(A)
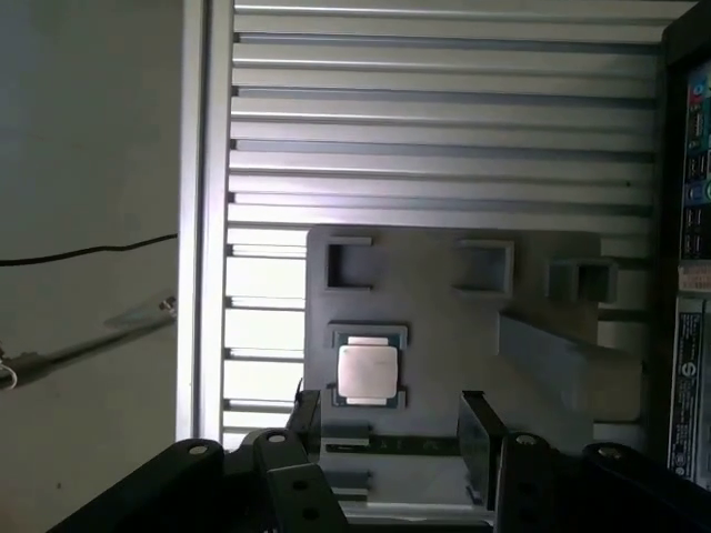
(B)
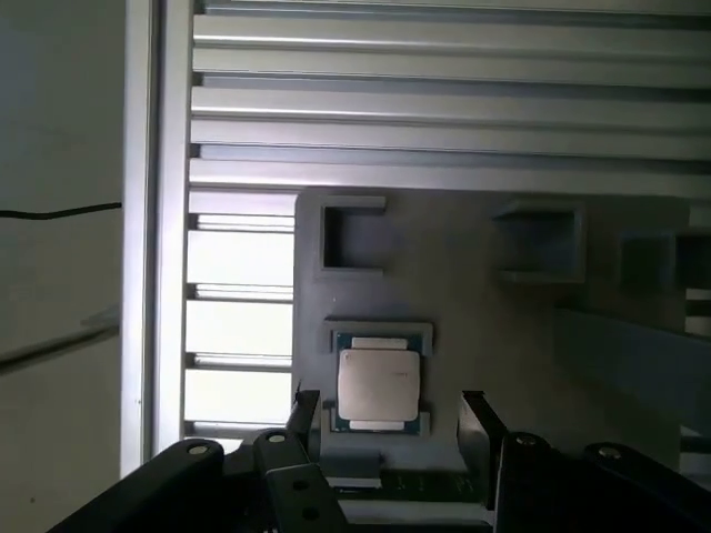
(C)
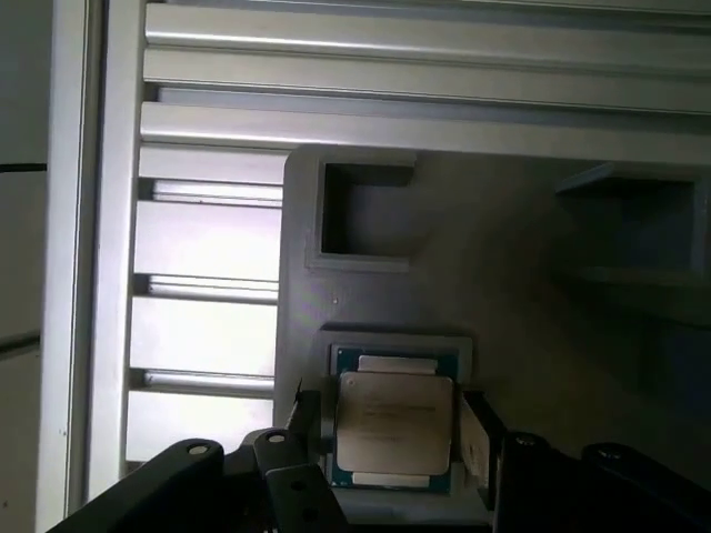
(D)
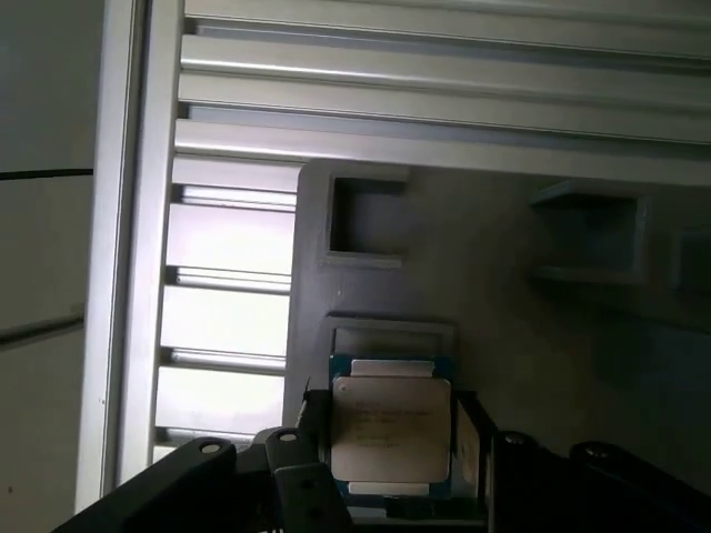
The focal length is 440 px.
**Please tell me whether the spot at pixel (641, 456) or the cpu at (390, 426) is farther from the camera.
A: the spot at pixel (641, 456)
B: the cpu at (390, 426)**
A

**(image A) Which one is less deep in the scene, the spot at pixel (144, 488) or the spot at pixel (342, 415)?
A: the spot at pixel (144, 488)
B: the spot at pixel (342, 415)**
A

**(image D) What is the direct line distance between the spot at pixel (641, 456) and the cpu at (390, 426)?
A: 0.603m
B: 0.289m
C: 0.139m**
C

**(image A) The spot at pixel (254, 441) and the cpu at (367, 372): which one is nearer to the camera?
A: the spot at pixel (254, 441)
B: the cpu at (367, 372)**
A

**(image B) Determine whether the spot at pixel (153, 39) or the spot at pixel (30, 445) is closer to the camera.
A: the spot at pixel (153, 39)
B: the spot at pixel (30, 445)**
A

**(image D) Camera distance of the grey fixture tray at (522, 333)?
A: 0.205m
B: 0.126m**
A

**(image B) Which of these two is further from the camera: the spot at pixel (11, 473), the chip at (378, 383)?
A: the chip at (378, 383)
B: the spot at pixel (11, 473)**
B

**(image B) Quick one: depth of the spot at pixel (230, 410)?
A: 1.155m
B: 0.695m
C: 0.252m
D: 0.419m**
C

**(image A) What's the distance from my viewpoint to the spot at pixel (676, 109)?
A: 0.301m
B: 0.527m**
A

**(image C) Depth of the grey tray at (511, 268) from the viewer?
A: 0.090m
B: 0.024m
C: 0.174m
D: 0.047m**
C

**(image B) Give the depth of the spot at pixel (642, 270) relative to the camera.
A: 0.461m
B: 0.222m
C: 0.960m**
B

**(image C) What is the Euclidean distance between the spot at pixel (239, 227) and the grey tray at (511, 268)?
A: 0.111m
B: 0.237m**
A

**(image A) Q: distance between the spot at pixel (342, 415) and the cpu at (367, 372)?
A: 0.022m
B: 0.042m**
B

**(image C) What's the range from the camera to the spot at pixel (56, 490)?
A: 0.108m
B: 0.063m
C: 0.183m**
C

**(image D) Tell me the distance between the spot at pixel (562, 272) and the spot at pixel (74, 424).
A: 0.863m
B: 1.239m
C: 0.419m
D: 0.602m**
B

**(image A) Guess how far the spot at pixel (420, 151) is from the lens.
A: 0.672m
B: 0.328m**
B

